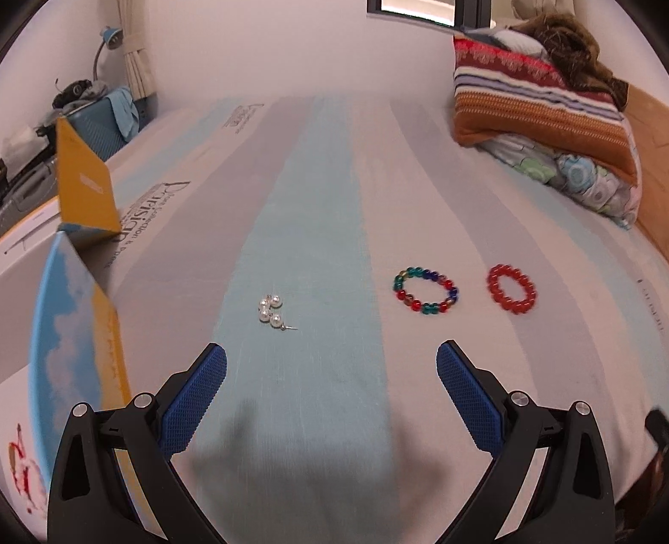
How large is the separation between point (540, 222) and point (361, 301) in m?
0.433

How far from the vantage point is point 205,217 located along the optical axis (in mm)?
344

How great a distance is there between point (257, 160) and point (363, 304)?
16.33 inches

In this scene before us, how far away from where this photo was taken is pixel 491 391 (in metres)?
0.069

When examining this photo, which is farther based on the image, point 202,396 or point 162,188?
point 162,188

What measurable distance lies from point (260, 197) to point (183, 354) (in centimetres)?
27.0

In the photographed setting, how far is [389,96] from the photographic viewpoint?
90.7 centimetres

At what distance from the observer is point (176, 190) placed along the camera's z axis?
16.39 inches

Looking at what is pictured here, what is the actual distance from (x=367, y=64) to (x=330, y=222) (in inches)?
36.15

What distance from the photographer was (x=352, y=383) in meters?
0.188

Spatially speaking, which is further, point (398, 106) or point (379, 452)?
point (398, 106)

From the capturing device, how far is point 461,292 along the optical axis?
258 mm

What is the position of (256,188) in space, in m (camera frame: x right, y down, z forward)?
(-0.129, -0.139, 0.407)

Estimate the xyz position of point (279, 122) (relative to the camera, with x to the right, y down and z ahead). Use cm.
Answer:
(-16.8, -45.8, 69.9)

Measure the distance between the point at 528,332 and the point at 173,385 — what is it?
305 millimetres

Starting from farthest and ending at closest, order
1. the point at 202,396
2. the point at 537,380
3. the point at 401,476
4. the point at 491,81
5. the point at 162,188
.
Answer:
1. the point at 491,81
2. the point at 162,188
3. the point at 537,380
4. the point at 401,476
5. the point at 202,396

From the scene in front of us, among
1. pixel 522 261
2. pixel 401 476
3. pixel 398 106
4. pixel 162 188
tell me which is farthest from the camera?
pixel 398 106

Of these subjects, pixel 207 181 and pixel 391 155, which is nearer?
pixel 207 181

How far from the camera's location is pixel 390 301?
0.246 m

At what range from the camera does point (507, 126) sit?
55.8cm

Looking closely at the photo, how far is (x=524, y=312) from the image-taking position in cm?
23.9

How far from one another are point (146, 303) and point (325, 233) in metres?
0.228

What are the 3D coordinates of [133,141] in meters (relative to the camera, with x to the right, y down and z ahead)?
(-0.719, -0.474, 0.644)
